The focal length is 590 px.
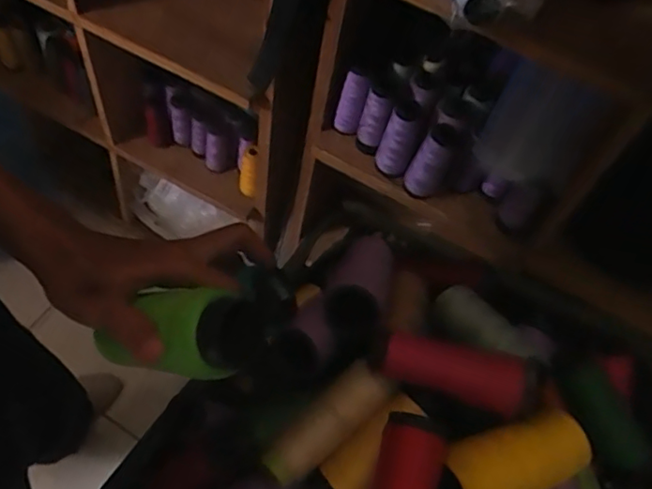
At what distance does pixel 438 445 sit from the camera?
407mm

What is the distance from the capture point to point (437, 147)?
726mm

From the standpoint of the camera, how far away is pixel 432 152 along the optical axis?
73.7 cm

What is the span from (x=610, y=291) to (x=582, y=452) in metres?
0.422

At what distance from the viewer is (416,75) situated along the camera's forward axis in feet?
2.533

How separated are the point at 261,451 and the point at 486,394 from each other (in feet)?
0.564

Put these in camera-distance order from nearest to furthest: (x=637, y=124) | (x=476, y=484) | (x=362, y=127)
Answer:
(x=476, y=484), (x=637, y=124), (x=362, y=127)

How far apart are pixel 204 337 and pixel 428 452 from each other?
0.188 m

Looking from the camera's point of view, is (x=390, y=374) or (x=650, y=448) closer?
(x=390, y=374)

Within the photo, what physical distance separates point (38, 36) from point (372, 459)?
1108mm

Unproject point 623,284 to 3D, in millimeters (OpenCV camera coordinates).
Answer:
(382, 52, 778)

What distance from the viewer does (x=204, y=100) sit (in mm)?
1084

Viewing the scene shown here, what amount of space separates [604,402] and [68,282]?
0.443 m

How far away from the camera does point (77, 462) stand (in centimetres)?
108.8

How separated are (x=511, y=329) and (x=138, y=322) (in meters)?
0.312

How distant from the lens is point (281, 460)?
43.0cm

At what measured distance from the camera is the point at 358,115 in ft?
2.667

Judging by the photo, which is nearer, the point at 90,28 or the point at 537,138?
the point at 537,138

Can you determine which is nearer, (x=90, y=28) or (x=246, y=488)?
(x=246, y=488)

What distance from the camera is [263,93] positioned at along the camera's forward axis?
0.858 metres

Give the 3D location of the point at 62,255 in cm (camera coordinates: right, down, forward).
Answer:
(-15.5, 0.7, 34.1)

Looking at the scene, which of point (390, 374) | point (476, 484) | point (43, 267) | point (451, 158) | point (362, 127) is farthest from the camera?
point (362, 127)

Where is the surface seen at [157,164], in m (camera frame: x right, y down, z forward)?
(-0.334, -0.158, 1.149)
